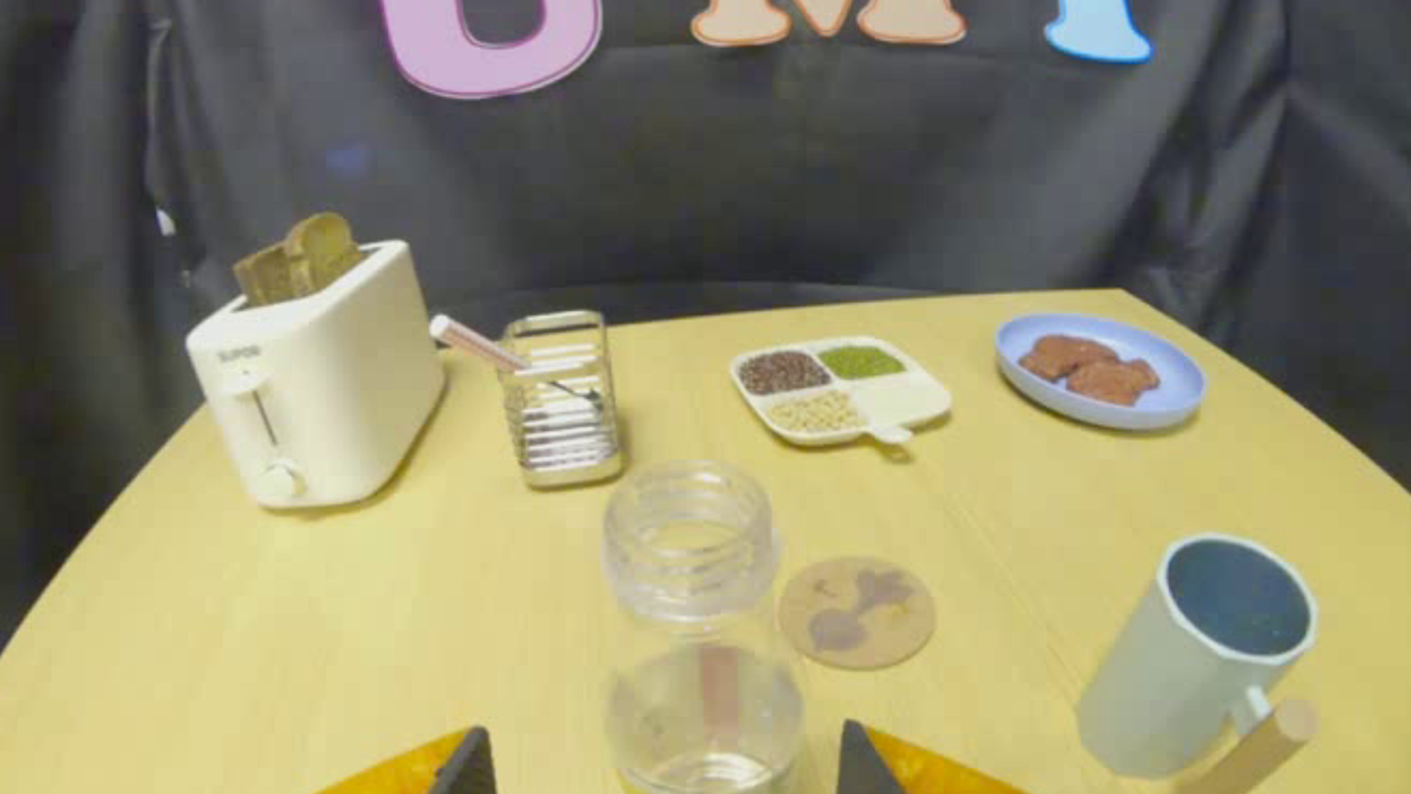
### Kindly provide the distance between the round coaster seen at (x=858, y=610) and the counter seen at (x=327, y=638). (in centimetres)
The round coaster seen at (x=858, y=610) and the counter seen at (x=327, y=638) sit about 29.2cm from each other.

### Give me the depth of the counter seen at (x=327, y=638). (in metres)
The distance between the lens and the counter seen at (x=327, y=638) is 0.346m.

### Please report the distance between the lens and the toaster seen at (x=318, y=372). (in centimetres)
From the lens, the toaster seen at (x=318, y=372) is about 38.6cm away.

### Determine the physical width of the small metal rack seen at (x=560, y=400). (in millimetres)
The small metal rack seen at (x=560, y=400) has a width of 71mm.

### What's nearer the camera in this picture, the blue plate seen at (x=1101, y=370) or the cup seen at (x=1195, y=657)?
Looking at the blue plate seen at (x=1101, y=370) and the cup seen at (x=1195, y=657), what sits nearer the lens is the cup.

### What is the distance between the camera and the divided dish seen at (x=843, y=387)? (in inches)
The depth of the divided dish seen at (x=843, y=387) is 20.3in.

